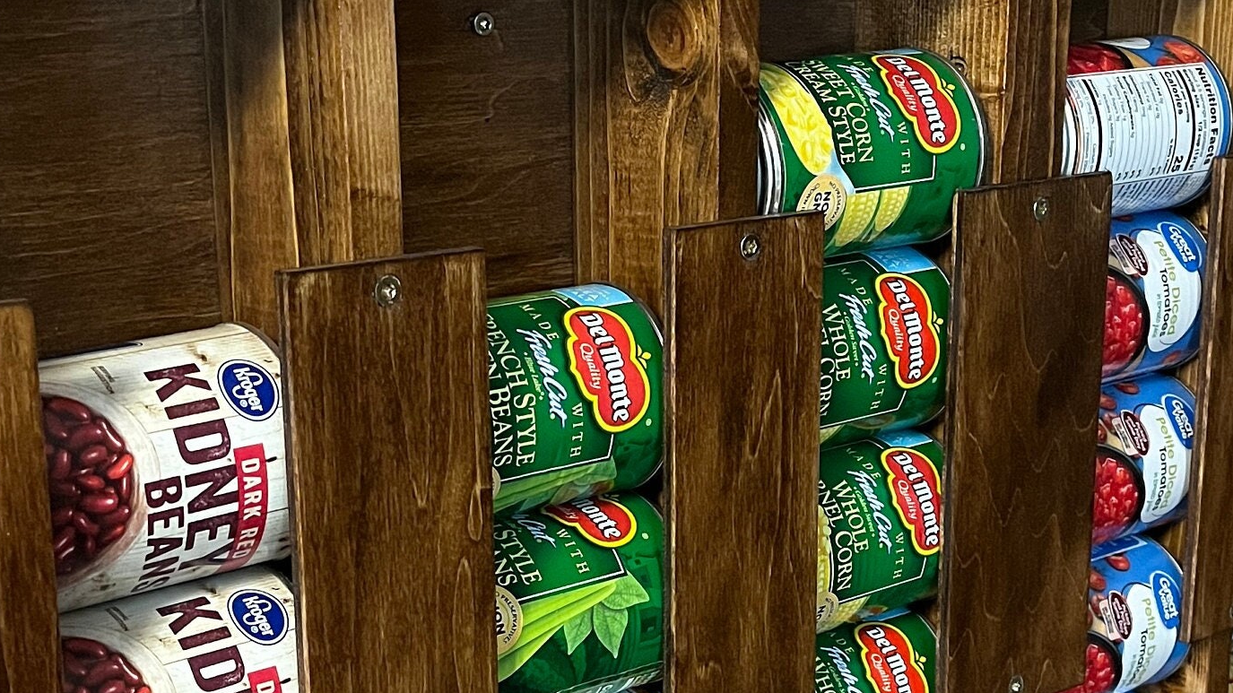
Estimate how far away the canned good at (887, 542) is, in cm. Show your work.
Edges: (881, 435), (879, 613)
Real span ≈ 8.4 cm
Span in pixels = √((881 − 879)² + (613 − 435)²) = 178 px
Focal length ≈ 2110 px
Distance from the camera = focal length × real span / span in pixels = 2110 × 8.4 / 178 = 99.6 cm
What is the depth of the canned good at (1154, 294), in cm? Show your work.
Edges: (1157, 212), (1148, 372)
Real span ≈ 8.5 cm
Span in pixels = √((1157 − 1148)² + (372 − 212)²) = 160 px
Distance from the camera = focal length × real span / span in pixels = 2110 × 8.5 / 160 = 112.1 cm
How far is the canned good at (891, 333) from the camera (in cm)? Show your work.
Edges: (883, 249), (880, 429)
Real span ≈ 8.3 cm
Span in pixels = √((883 − 880)² + (429 − 249)²) = 180 px
Distance from the camera = focal length × real span / span in pixels = 2110 × 8.3 / 180 = 97.3 cm
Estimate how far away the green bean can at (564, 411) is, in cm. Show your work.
Edges: (573, 286), (573, 499)
Real span ≈ 8.6 cm
Span in pixels = 499 − 286 = 213 px
Distance from the camera = focal length × real span / span in pixels = 2110 × 8.6 / 213 = 85.2 cm
